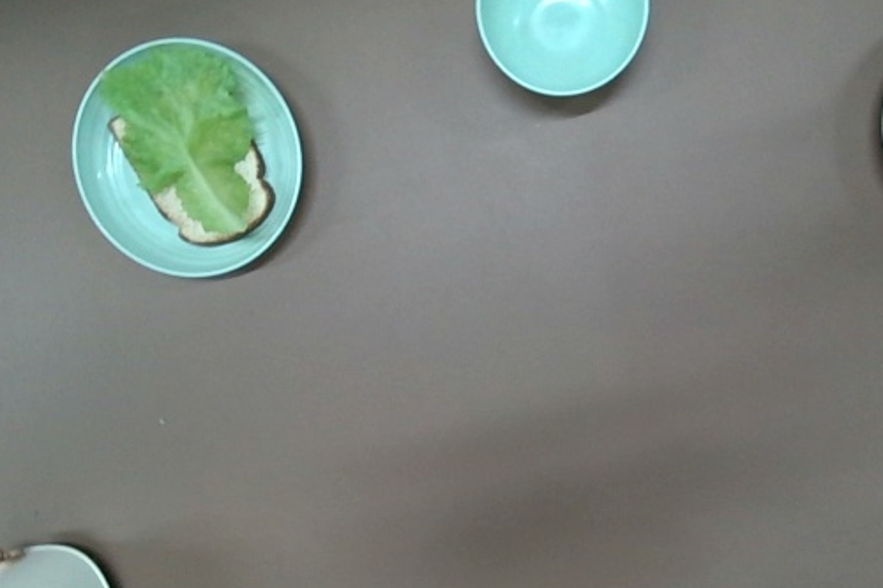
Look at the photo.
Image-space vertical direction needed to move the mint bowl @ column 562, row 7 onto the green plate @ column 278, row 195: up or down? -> down
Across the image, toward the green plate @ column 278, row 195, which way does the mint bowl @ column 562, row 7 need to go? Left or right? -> left
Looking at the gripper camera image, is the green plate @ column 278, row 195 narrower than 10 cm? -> no
